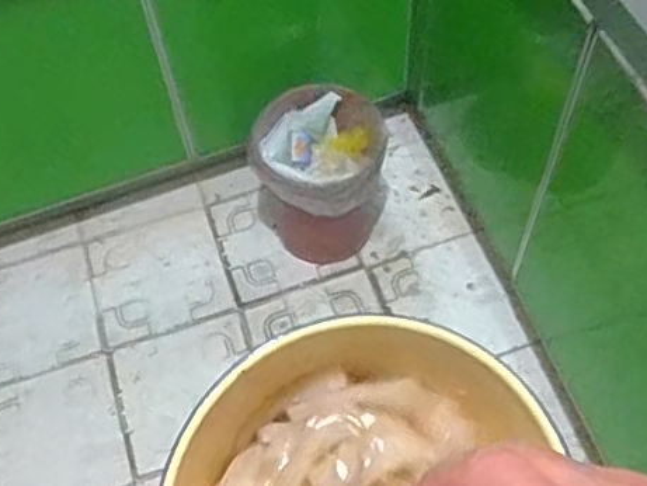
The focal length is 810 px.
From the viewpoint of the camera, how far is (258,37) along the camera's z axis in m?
1.500

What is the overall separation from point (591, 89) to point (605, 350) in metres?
0.459

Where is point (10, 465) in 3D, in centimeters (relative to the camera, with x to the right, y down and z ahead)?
(-49.7, 35.3, 127.7)

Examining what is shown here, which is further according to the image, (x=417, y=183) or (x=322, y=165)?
(x=417, y=183)

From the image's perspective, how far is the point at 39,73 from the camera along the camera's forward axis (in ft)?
4.423

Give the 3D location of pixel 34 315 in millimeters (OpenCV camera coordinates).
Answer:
(-509, 127, 1417)

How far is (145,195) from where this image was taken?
1.532 metres

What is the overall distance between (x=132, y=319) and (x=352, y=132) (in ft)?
1.646

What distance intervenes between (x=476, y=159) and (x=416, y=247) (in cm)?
19.4

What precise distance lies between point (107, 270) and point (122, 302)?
0.080 meters

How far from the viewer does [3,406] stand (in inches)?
52.64

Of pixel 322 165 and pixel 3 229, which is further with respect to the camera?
pixel 3 229

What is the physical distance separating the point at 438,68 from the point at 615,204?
1.281ft

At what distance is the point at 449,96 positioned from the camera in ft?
4.665

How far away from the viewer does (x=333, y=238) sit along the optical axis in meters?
1.485

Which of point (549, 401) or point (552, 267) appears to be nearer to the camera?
point (549, 401)

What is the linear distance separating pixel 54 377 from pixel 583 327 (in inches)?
36.33

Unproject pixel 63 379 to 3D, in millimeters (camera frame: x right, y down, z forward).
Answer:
(-435, 229, 1348)

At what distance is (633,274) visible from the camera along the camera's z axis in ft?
4.580

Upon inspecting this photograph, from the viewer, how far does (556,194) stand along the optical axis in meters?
1.466

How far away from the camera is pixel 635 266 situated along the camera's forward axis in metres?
1.393
